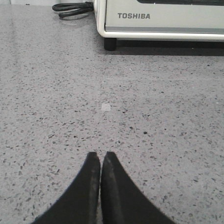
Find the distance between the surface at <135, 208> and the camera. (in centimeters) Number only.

7.1

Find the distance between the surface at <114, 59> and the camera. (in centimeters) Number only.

32.1

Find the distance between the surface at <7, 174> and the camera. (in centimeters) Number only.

16.8

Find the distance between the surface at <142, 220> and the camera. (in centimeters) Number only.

6.5

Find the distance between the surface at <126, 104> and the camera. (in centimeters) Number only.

23.8

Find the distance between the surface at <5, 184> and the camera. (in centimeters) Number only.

16.2

